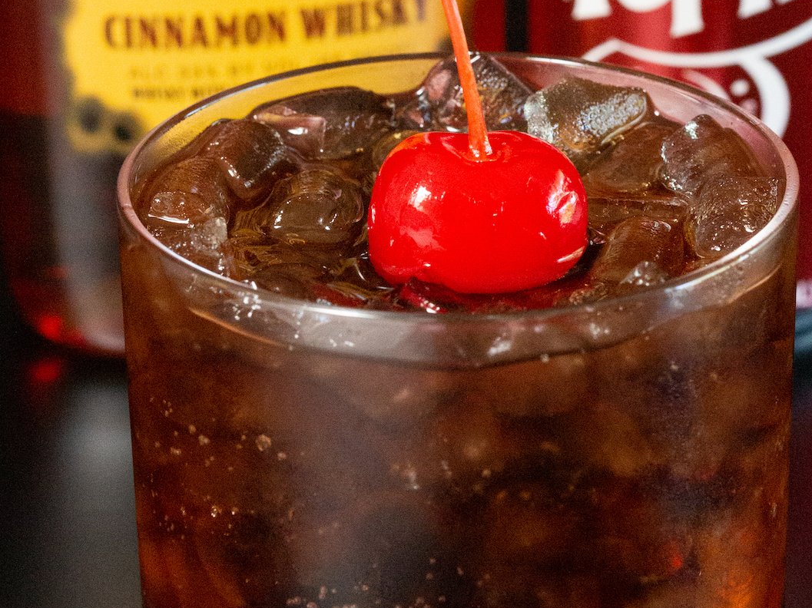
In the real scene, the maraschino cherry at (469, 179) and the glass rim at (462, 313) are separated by 2.8 cm, point to point.
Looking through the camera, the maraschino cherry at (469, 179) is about 37.4 cm away.
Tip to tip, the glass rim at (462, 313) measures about 7.9 cm.
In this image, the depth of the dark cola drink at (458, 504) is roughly 35.1 cm.
